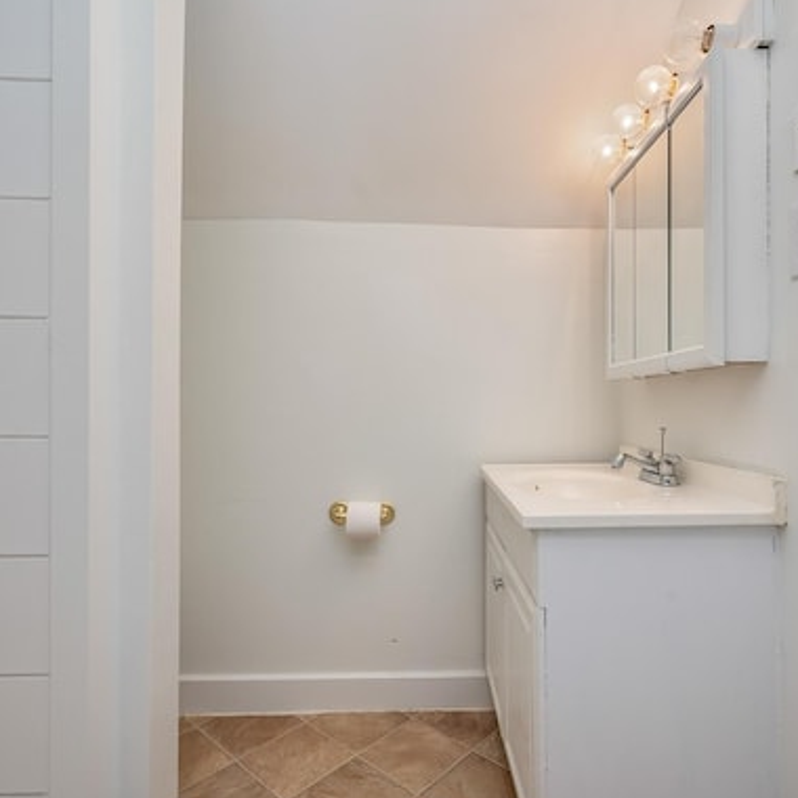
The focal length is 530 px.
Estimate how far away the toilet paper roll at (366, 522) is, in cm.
172.0
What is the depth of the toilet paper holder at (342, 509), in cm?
177.0
